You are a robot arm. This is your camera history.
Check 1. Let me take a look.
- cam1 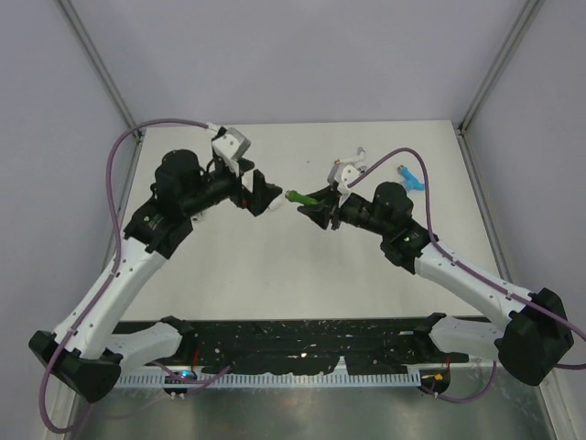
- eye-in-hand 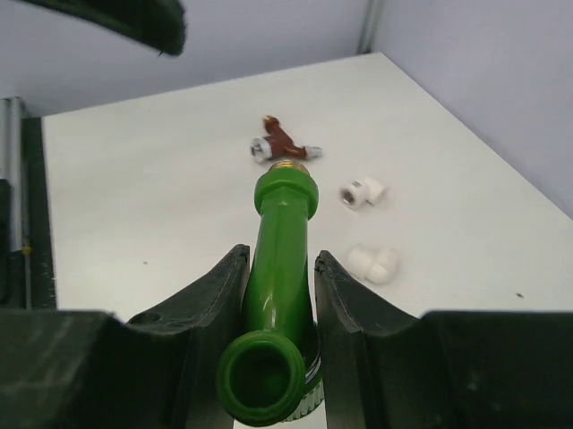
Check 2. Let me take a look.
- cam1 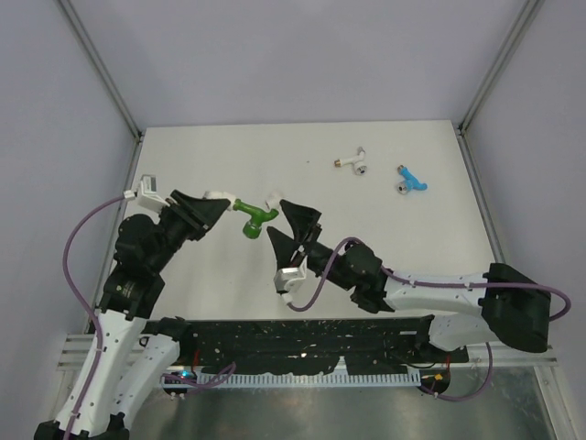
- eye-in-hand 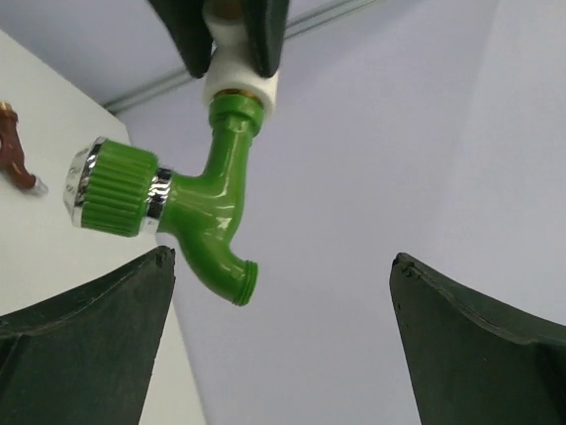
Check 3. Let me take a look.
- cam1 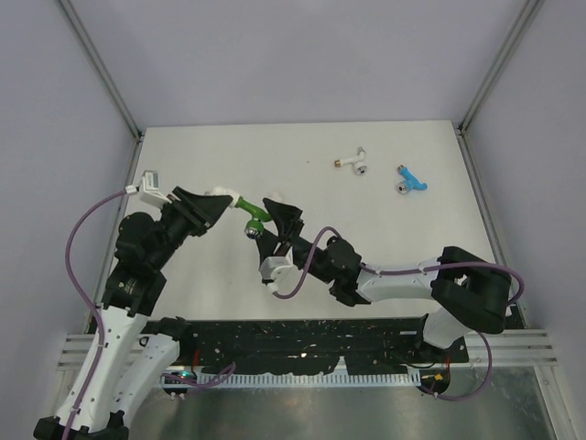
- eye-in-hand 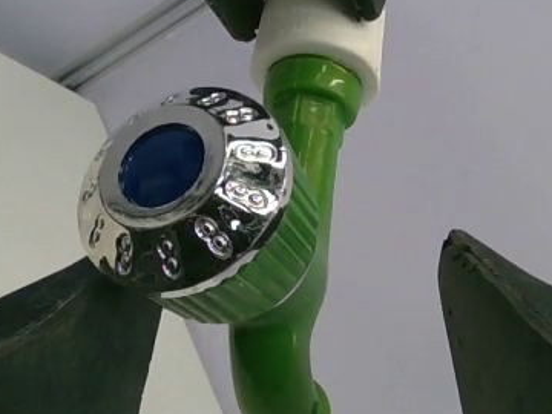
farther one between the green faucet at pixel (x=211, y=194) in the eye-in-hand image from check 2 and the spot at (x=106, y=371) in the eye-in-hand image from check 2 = green faucet at pixel (x=211, y=194) in the eye-in-hand image from check 2
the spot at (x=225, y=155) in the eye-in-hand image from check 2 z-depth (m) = 0.176
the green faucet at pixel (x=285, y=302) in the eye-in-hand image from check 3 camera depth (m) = 0.116
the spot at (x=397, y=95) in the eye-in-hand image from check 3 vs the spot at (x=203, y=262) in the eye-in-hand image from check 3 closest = spot at (x=203, y=262) in the eye-in-hand image from check 3
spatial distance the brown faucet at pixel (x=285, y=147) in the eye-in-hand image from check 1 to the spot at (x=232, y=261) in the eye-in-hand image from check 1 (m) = 0.434
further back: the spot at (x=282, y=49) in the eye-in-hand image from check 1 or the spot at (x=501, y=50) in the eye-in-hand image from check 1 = spot at (x=282, y=49) in the eye-in-hand image from check 1
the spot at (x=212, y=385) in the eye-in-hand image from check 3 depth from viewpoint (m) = 0.715
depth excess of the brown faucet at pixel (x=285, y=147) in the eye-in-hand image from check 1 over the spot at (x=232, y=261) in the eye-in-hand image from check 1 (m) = 0.417
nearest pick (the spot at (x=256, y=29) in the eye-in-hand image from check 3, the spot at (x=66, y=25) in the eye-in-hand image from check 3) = spot at (x=256, y=29) in the eye-in-hand image from check 3
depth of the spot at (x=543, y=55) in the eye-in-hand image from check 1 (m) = 0.496
